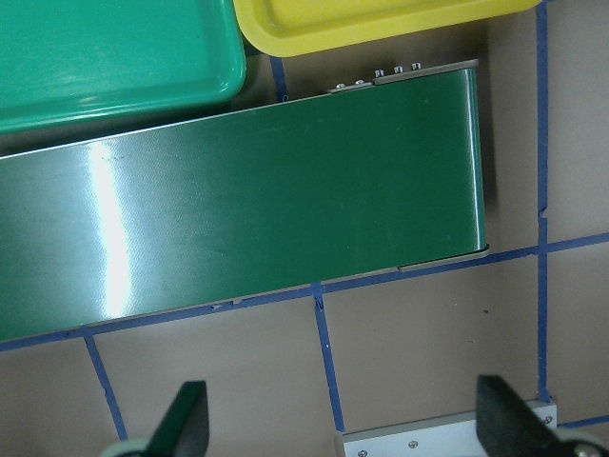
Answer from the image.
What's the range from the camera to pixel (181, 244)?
36.3 centimeters.
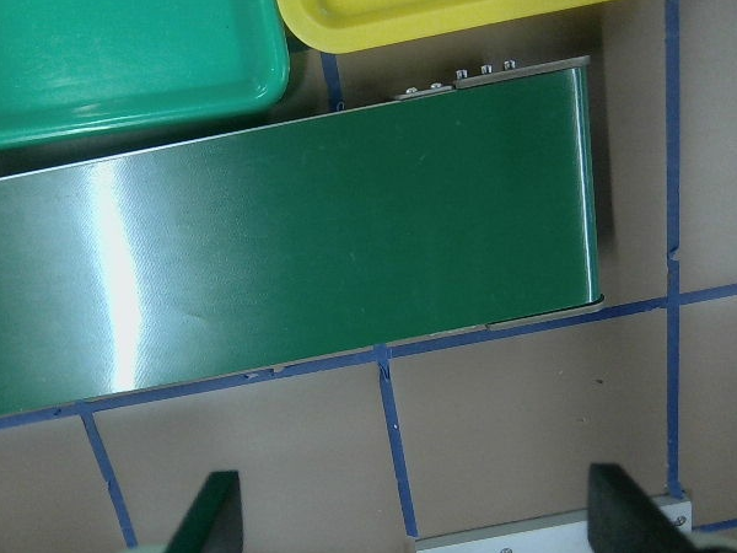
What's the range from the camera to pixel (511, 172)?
34.7 centimeters.
